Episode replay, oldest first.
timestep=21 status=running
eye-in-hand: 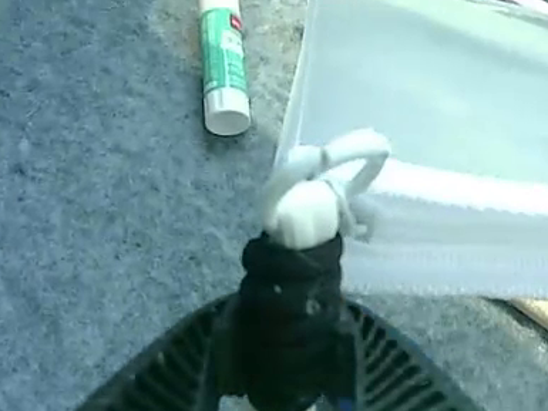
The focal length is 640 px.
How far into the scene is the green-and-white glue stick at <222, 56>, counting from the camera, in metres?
Around 0.290 m.

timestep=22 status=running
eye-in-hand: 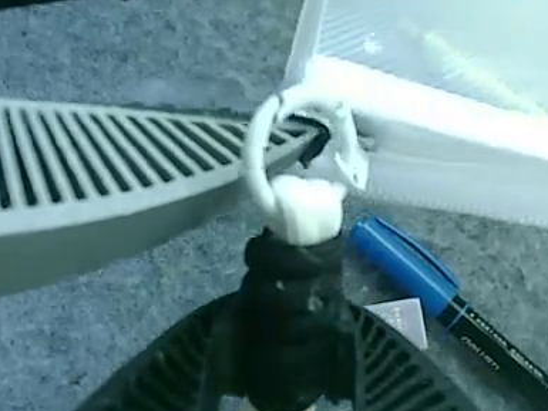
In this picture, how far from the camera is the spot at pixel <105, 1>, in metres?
Somewhere near 0.259 m.

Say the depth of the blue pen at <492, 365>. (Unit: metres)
0.206 m from the camera.

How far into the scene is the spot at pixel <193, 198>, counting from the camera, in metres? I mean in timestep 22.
About 0.102 m from the camera.

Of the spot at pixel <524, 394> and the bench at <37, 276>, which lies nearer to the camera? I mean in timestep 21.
That's the spot at pixel <524, 394>.

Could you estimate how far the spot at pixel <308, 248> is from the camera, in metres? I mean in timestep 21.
Its depth is about 0.105 m.

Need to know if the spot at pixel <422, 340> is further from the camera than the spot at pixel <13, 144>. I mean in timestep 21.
No.

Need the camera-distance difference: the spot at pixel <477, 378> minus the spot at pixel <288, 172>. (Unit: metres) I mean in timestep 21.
Roughly 0.127 m farther from the camera.

